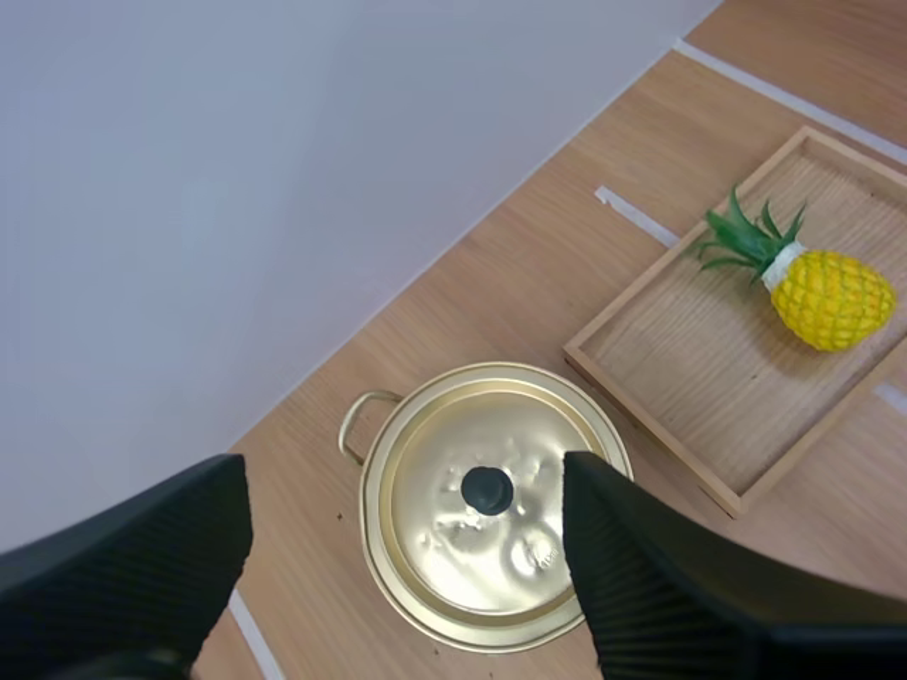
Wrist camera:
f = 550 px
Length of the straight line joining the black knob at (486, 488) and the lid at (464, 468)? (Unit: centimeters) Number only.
3.5
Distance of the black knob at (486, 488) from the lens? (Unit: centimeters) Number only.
30.8
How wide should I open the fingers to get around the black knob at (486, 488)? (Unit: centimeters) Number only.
3.1
